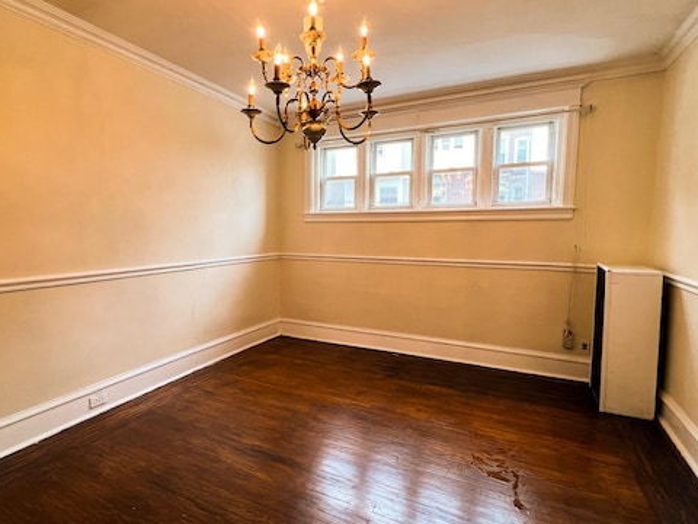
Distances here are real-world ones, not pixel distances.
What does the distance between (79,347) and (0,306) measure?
1.83 ft

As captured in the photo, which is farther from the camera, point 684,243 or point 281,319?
point 281,319

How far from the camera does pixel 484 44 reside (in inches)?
108

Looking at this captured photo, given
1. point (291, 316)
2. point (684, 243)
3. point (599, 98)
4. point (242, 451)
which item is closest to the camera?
point (242, 451)

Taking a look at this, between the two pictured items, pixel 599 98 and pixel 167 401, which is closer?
pixel 167 401

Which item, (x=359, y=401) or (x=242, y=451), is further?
(x=359, y=401)

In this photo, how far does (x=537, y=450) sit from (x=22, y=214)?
11.3 ft

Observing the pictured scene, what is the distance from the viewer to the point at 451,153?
384 cm

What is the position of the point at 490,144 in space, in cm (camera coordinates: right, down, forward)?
(134, -112, 363)

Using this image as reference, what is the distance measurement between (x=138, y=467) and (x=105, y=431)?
0.54m

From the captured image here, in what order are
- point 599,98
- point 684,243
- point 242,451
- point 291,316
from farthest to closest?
point 291,316 > point 599,98 > point 684,243 > point 242,451

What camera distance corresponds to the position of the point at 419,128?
385 centimetres

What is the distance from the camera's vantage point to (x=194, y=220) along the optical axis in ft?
10.7

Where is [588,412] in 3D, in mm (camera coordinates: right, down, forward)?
(1746, 1113, 2859)

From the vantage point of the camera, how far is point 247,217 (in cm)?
400

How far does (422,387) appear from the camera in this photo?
126 inches

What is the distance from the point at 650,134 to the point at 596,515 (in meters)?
2.86

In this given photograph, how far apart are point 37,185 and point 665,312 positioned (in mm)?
4329

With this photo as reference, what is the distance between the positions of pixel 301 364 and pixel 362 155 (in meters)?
2.41

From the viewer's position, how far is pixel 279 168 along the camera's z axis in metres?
4.49

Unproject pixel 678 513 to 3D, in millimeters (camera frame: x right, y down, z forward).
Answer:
(1565, 1204, 1897)

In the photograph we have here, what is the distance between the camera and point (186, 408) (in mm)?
2644

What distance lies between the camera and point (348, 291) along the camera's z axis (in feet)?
14.1
